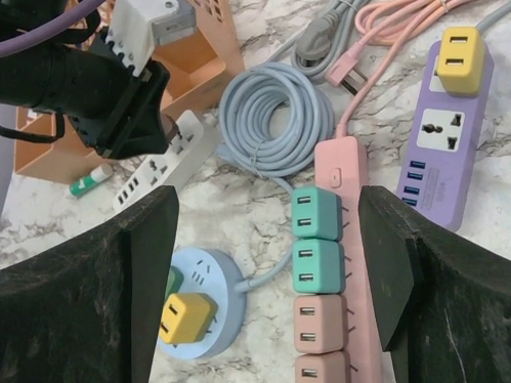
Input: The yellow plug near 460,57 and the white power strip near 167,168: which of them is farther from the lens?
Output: The white power strip
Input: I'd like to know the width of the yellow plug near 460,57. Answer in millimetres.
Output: About 34 mm
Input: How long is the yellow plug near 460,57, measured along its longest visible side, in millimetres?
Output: About 49 mm
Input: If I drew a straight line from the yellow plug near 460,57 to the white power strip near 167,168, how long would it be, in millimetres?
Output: About 341 mm
